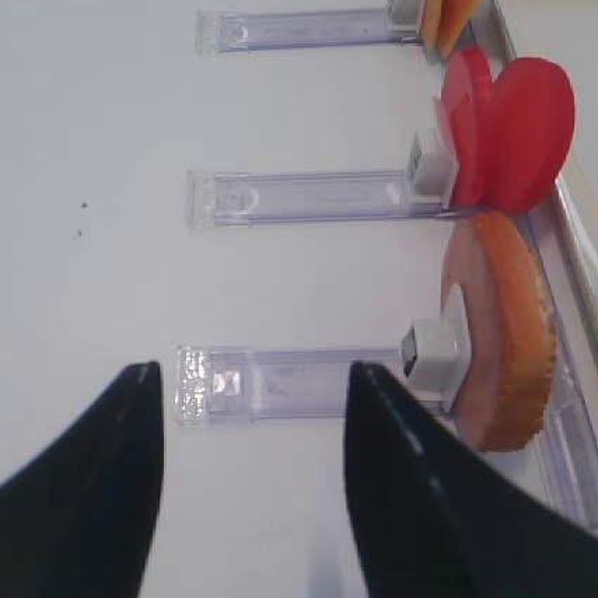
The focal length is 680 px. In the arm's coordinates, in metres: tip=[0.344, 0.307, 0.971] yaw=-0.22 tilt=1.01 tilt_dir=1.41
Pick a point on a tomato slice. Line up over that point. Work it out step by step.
Tomato slice: pixel (532, 90)
Where the gripper would land: (295, 587)
Offset right in the picture ≈ 0.127 m
Offset up in the picture ≈ 0.203 m
Picture right, in the arm's axes = (cos(yaw), sin(yaw)) = (cos(-0.22), sin(-0.22)) = (0.976, -0.218)
Picture up, in the arm's axes = (-sin(yaw), cos(yaw)) = (0.218, 0.976)
Move = offset right * picture right + offset up * picture up = 0.127 * (0.976, -0.218) + 0.203 * (0.218, 0.976) = (0.168, 0.170) m
Goal = tip + move = (0.344, 0.307) + (0.168, 0.170) = (0.512, 0.477) m
Distance to move = sqrt(0.168^2 + 0.170^2) = 0.239 m
Lined up to begin with (within 0.02 m)? 0.239 >= 0.02, so no
